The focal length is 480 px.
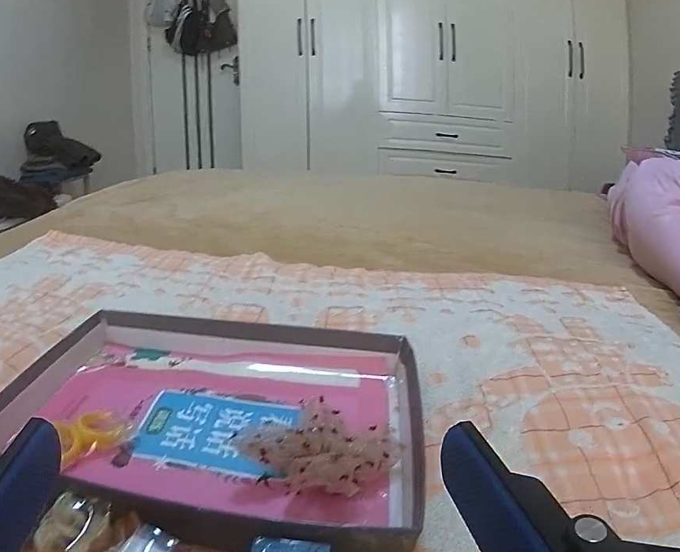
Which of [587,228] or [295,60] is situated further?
[295,60]

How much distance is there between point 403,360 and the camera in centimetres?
42.1

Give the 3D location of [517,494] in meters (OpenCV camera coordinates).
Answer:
(0.035, 0.040, 0.081)

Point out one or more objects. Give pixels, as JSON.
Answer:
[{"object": "box", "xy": [413, 484]}]

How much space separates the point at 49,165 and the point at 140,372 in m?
2.187

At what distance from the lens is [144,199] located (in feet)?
3.933

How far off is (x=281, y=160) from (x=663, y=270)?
233.1cm

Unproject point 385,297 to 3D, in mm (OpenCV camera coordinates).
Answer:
(56, 26, 600)

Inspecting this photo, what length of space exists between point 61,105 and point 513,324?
2777mm

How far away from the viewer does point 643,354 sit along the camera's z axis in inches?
18.84

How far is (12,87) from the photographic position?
1917 millimetres

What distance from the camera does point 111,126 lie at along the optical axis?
116.02 inches

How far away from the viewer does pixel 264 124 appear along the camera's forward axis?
8.837 feet

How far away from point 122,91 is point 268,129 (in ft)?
4.156

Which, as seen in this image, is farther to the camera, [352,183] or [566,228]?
[352,183]

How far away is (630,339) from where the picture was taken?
0.519m

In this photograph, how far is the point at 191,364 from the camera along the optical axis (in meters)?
0.426

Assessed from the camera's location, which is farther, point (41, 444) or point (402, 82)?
point (402, 82)
